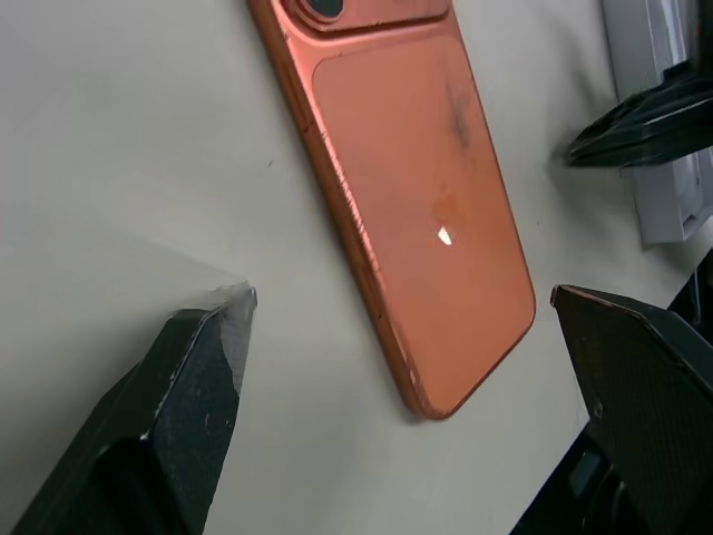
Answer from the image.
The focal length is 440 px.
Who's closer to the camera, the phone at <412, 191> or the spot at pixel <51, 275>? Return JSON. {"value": "spot at pixel <51, 275>"}
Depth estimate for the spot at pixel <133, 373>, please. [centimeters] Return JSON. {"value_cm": 6.4}
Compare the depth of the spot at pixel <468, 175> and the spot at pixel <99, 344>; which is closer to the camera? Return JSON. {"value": "spot at pixel <99, 344>"}
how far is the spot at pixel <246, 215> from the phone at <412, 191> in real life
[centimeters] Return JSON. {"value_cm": 4.8}
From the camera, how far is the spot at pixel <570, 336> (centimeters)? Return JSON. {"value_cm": 9.4}
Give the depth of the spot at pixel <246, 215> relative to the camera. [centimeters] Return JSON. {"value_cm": 10.3}
